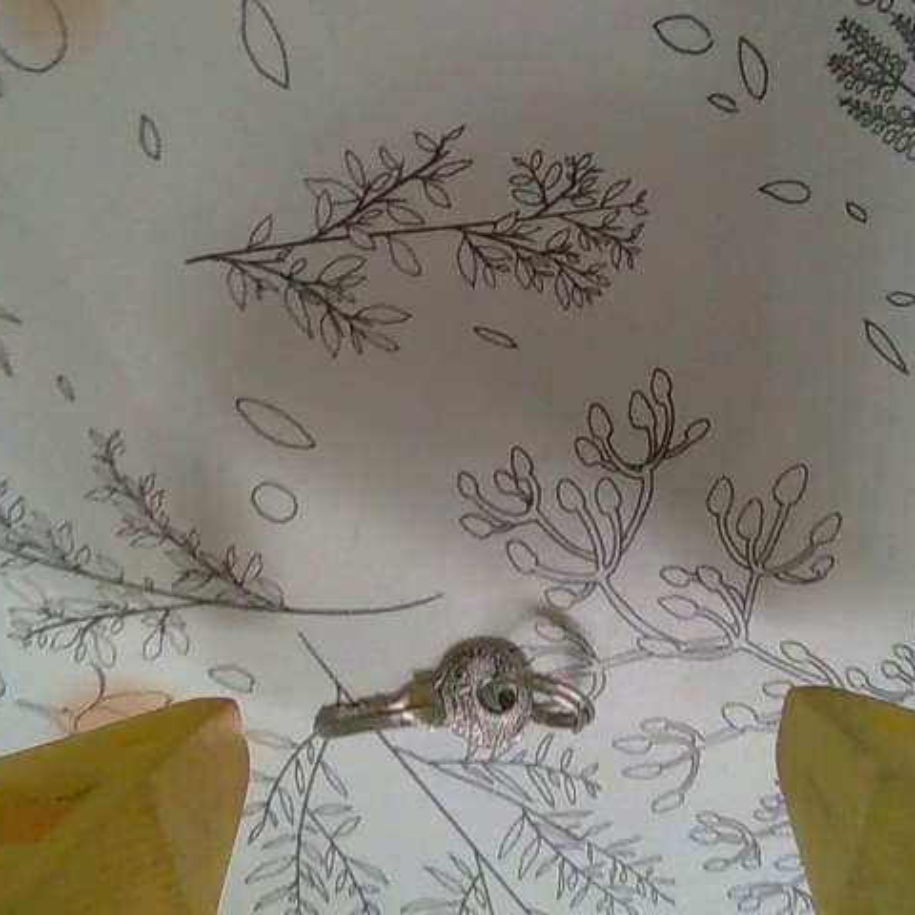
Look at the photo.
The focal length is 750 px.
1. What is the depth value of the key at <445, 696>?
0.112 metres.
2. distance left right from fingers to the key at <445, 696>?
Left 0.010 metres.
